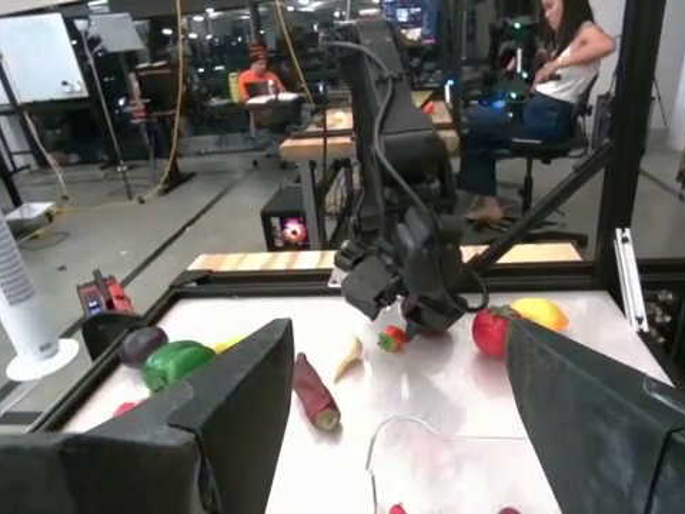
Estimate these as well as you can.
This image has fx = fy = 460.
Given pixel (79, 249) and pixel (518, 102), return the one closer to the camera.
pixel (518, 102)
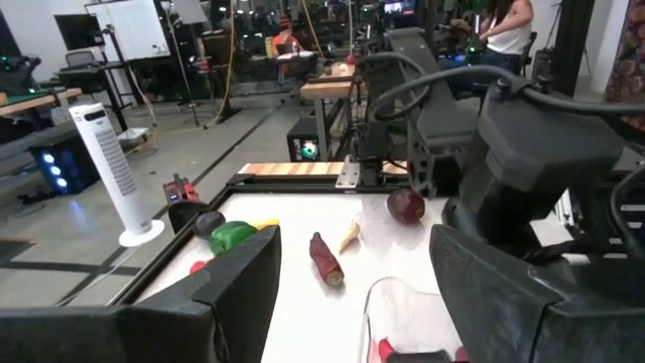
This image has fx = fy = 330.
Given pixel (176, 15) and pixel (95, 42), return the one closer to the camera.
pixel (95, 42)
